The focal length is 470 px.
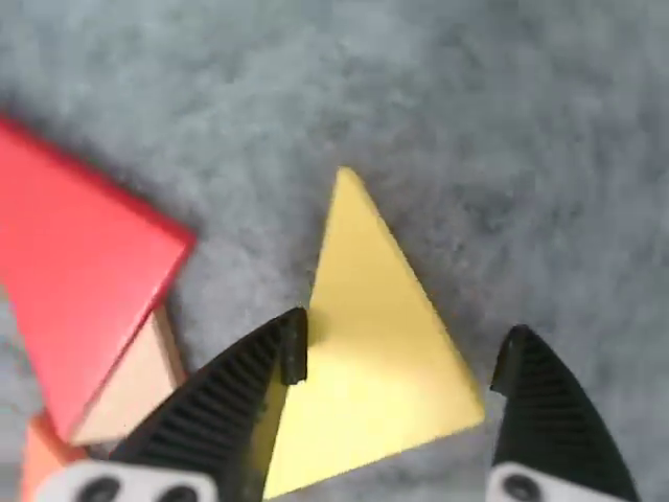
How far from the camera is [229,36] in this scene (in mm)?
110

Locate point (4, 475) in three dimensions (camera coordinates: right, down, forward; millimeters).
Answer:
(-103, 68, 141)

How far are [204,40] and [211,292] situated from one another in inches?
2.43

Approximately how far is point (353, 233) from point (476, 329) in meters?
0.044

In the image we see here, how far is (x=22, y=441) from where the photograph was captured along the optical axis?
0.138 meters

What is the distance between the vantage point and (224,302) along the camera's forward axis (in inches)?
4.93

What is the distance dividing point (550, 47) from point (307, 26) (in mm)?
56

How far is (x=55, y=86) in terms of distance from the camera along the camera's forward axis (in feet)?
0.373

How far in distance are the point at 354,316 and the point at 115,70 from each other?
0.082 meters

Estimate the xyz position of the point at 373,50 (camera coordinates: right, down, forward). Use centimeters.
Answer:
(0.7, -4.7, 11.0)

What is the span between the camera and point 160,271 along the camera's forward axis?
0.375ft

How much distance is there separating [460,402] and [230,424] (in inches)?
2.14

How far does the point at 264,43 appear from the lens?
0.110 m

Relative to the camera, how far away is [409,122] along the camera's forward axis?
0.371ft

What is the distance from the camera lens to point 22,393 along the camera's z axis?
13.4 centimetres

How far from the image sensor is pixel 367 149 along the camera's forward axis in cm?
11.5

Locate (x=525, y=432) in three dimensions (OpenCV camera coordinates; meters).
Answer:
(0.032, 0.032, 0.084)

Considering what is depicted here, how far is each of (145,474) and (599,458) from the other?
73mm
